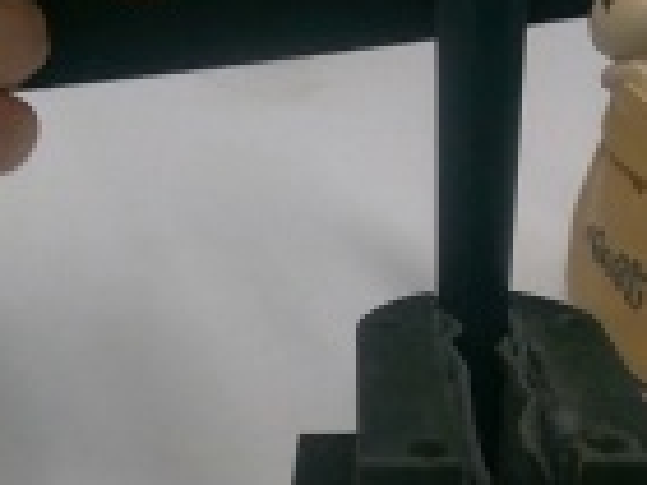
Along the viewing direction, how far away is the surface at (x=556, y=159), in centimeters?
40.1 centimetres.
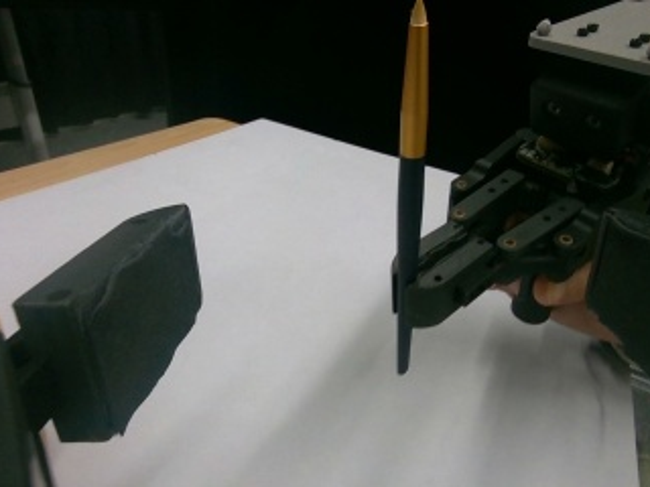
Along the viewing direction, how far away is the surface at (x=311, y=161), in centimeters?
54.5 centimetres.
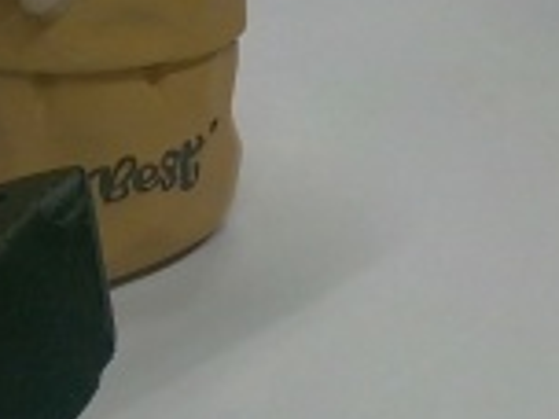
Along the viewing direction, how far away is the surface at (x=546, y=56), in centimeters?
38.6 centimetres.
